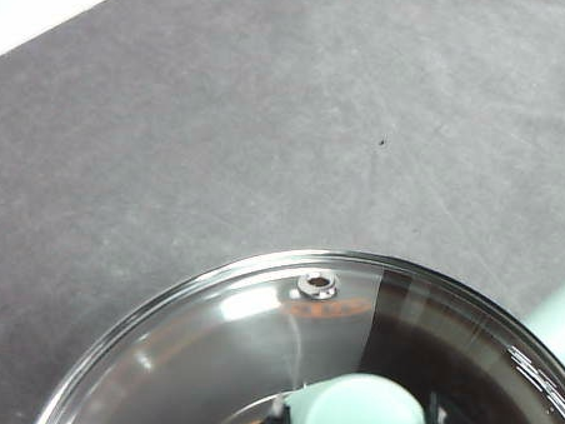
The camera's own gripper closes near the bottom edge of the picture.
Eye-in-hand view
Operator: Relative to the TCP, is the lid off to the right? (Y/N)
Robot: N
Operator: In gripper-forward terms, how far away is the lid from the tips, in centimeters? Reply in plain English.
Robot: Something like 4.5 centimetres.
